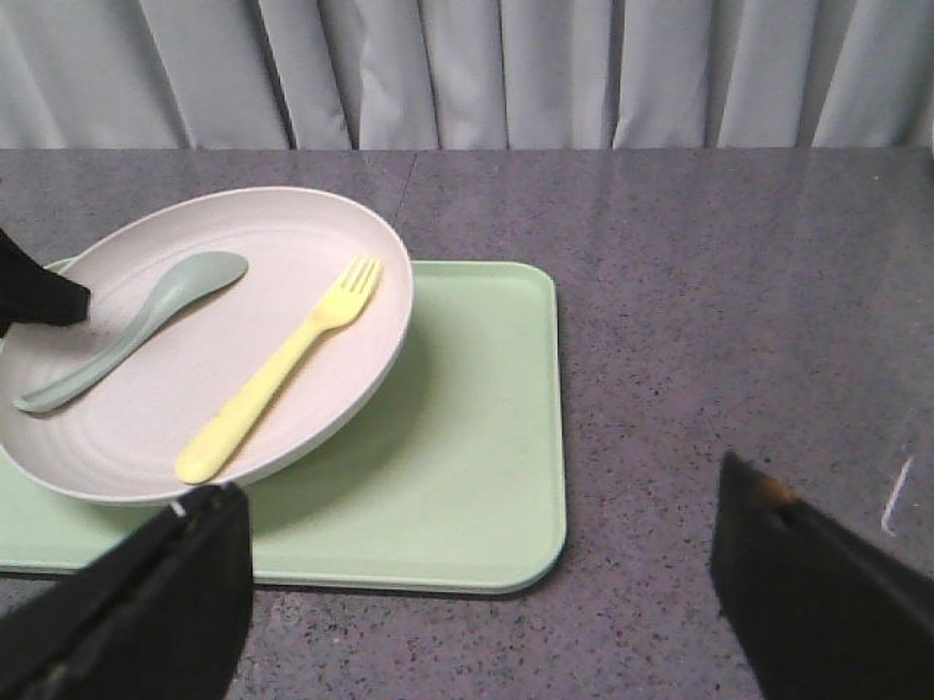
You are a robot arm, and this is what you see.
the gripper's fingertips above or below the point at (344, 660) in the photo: above
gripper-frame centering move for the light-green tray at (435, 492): left 0.018 metres, down 0.130 metres
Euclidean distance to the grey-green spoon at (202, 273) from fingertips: 0.399 metres
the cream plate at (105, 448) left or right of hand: left
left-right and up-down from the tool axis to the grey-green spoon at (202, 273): left 0.175 metres, down 0.057 metres
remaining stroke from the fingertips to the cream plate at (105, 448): 0.241 metres
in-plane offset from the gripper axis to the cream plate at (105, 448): left 0.195 metres, down 0.122 metres
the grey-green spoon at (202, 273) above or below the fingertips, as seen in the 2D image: above
